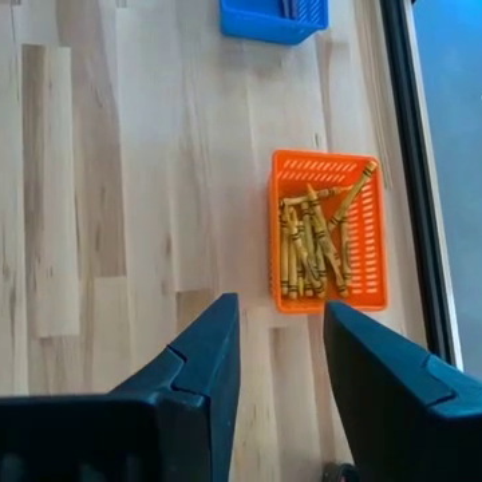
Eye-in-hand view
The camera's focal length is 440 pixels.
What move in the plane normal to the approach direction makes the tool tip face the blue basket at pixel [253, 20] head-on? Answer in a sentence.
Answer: Jog 8mm left and 113mm up.
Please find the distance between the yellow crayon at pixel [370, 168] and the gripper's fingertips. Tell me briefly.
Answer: Roughly 352mm.
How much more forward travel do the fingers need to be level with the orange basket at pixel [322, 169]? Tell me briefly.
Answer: Around 339mm to go.
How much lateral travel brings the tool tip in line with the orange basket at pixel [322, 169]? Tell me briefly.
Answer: Looks like 61mm right.
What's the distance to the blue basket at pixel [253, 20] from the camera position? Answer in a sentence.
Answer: I'd estimate 441mm.
